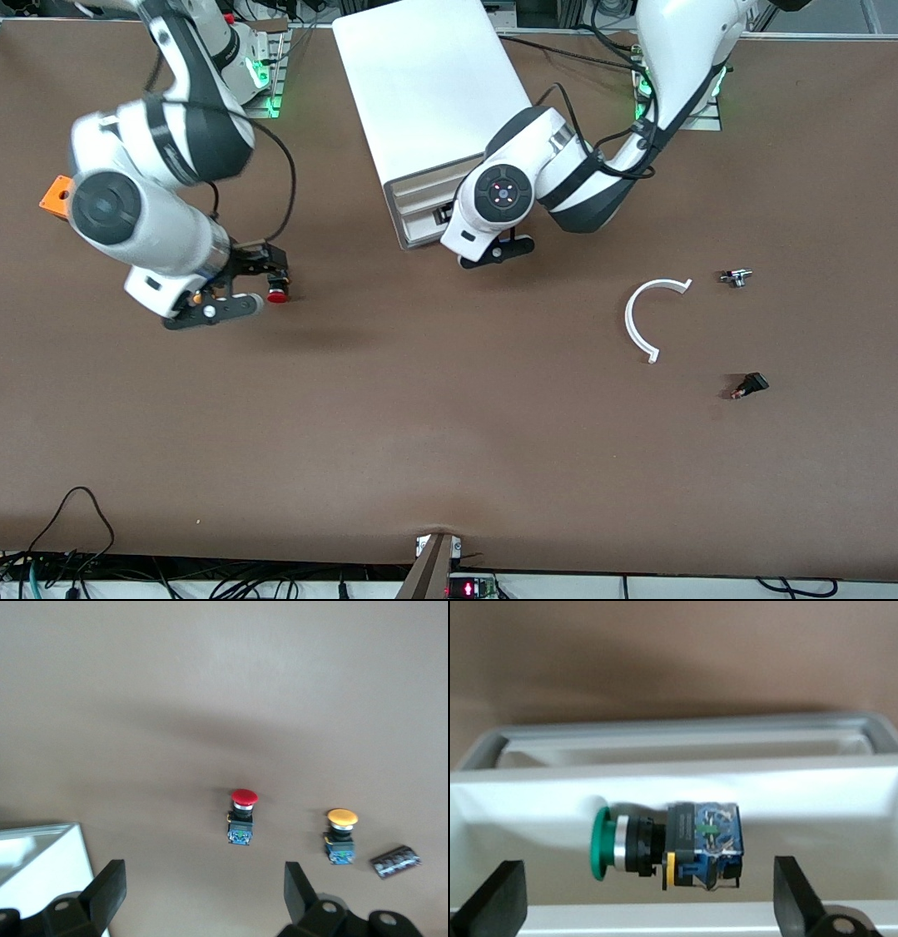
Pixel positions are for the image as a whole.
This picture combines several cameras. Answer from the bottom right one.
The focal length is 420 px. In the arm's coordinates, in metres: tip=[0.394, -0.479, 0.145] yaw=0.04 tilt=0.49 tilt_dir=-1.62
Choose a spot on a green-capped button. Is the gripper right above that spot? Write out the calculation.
Green-capped button: pixel (664, 843)
Where the gripper would land: (672, 679)
Gap right in the image ≈ 0.002 m
Gap up in the image ≈ -0.032 m
Image right, in the arm's axes = (cos(yaw), sin(yaw)) = (cos(0.04), sin(0.04)) = (0.999, 0.040)
Image up, in the arm's axes = (-sin(yaw), cos(yaw)) = (-0.040, 0.999)
Move = gap right × image right + gap up × image up = 0.002 × (0.999, 0.040) + (-0.032) × (-0.040, 0.999) = (0.003, -0.032) m
Goal = tip + move = (0.394, -0.479) + (0.003, -0.032) = (0.397, -0.511) m
Distance to move = √(0.003² + (-0.032)²) = 0.032 m
Lined up (within 0.02 m)? 0.032 ≥ 0.02, so no
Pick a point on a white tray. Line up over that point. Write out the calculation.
White tray: pixel (522, 813)
Where the gripper would land: (672, 679)
Gap right in the image ≈ -0.079 m
Gap up in the image ≈ -0.035 m
Image right, in the arm's axes = (cos(yaw), sin(yaw)) = (cos(0.04), sin(0.04)) = (0.999, 0.040)
Image up, in the arm's axes = (-sin(yaw), cos(yaw)) = (-0.040, 0.999)
Move = gap right × image right + gap up × image up = -0.079 × (0.999, 0.040) + (-0.035) × (-0.040, 0.999) = (-0.078, -0.038) m
Goal = tip + move = (0.394, -0.479) + (-0.078, -0.038) = (0.316, -0.517) m
Distance to move = √((-0.078)² + (-0.038)²) = 0.087 m
Lined up before moving (within 0.02 m)? 0.087 ≥ 0.02, so no
